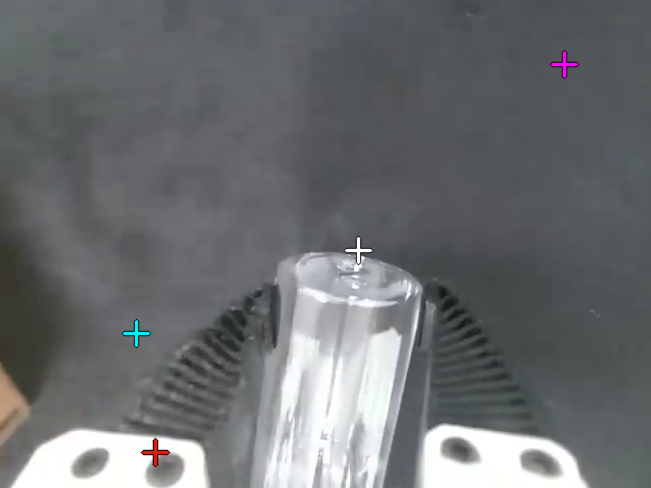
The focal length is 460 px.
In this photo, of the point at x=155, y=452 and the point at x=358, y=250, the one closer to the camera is the point at x=155, y=452.
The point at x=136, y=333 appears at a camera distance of 6.5in.
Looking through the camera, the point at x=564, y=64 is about 5.7in away.
